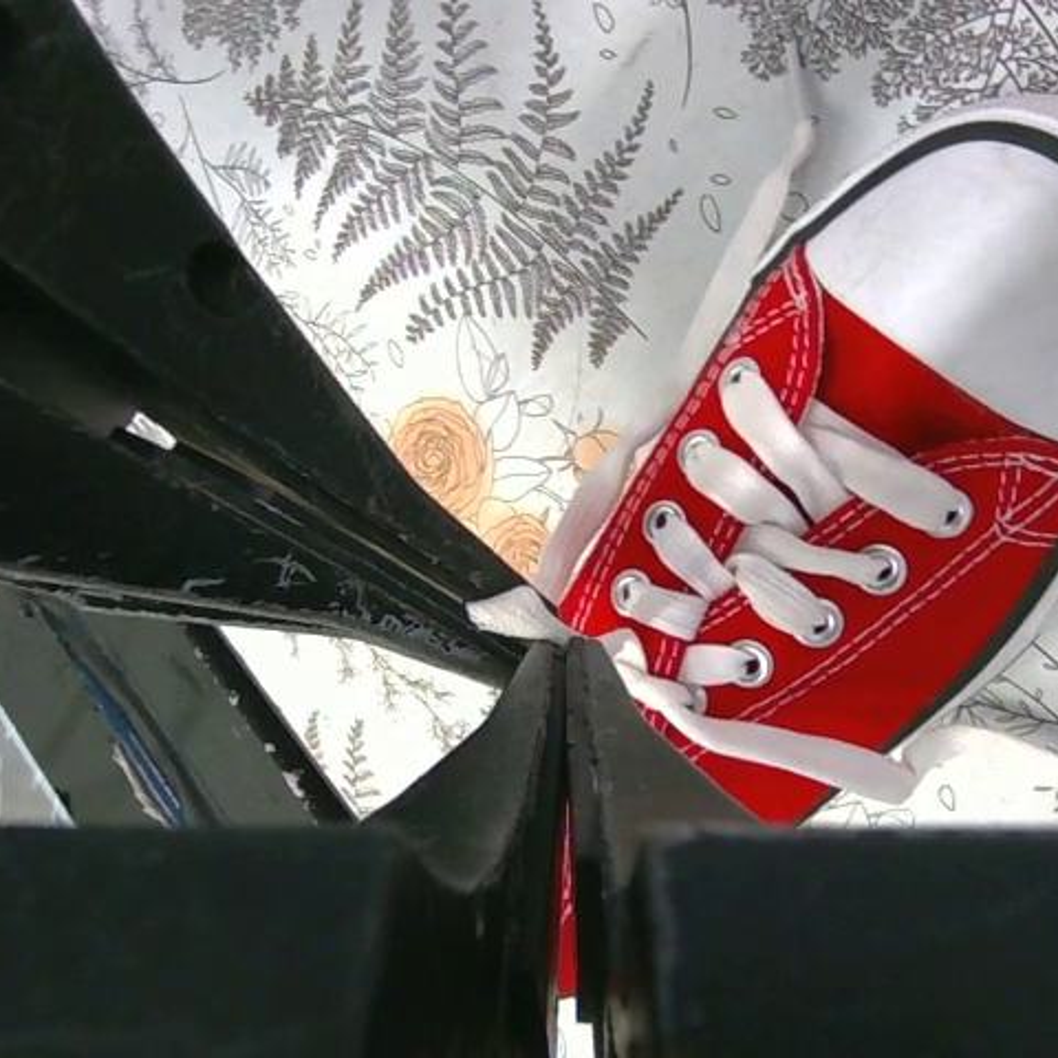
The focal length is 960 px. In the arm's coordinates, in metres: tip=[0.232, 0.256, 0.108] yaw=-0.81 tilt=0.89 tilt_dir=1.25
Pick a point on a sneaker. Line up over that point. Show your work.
Sneaker: at (834, 541)
Spot straight below the gripper: (693, 604)
Offset right in the image: about 0.026 m
Offset up in the image: about 0.014 m
Image right, in the arm's axes = (cos(yaw), sin(yaw)) = (cos(-0.81), sin(-0.81)) = (0.689, -0.724)
Image up, in the arm's axes = (-sin(yaw), cos(yaw)) = (0.724, 0.689)
Move = offset right * image right + offset up * image up = 0.026 * (0.689, -0.724) + 0.014 * (0.724, 0.689) = (0.028, -0.009) m
Goal = tip + move = (0.232, 0.256) + (0.028, -0.009) = (0.260, 0.247) m
Distance to move = sqrt(0.028^2 + (-0.009)^2) = 0.029 m
Lined up to begin with (within 0.02 m)? 0.029 >= 0.02, so no
